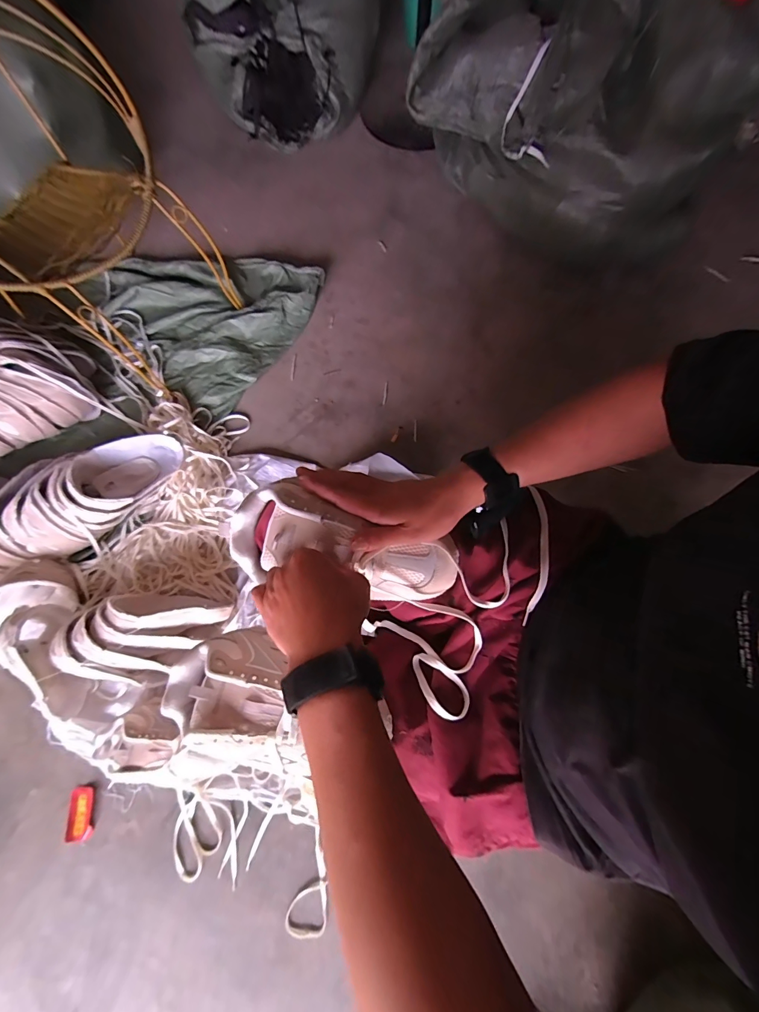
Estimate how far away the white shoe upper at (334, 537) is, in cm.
40.9
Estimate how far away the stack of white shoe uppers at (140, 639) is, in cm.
78.6
